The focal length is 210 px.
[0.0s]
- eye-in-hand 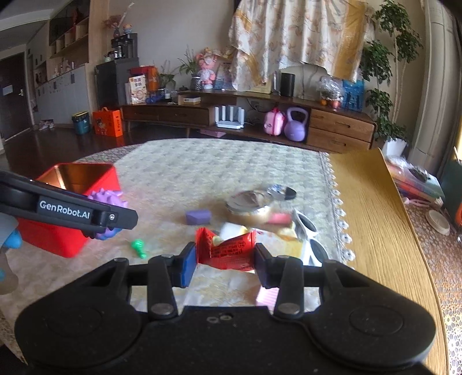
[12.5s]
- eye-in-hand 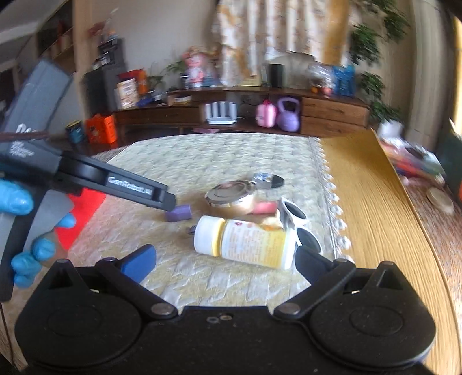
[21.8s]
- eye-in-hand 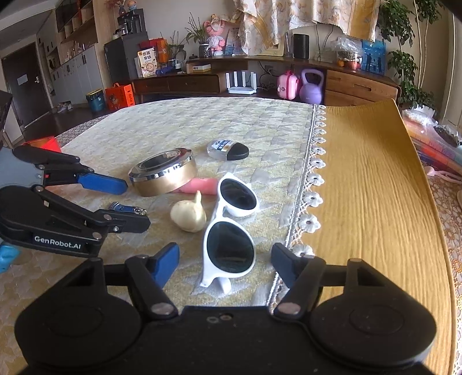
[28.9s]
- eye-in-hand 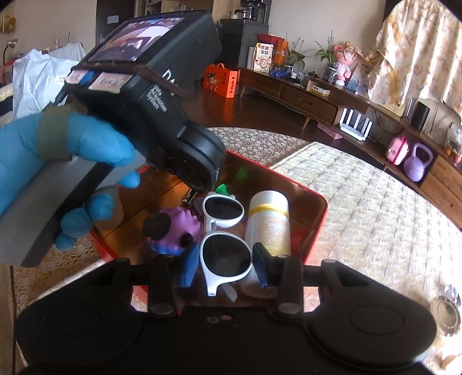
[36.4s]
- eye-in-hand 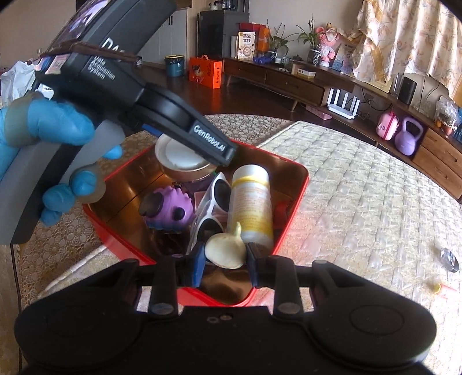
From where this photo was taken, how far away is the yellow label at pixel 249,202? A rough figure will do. 21cm.
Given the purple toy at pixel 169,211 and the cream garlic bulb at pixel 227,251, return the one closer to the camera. The cream garlic bulb.
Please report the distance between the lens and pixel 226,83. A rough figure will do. 212cm.
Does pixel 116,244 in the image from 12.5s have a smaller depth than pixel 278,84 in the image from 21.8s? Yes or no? Yes.
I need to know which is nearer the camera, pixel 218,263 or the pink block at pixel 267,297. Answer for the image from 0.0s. Pixel 218,263.
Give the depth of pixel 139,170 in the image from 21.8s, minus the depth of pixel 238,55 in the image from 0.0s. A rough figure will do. -131cm.
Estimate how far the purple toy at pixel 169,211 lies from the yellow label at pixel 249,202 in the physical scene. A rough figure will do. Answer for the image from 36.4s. 8cm.
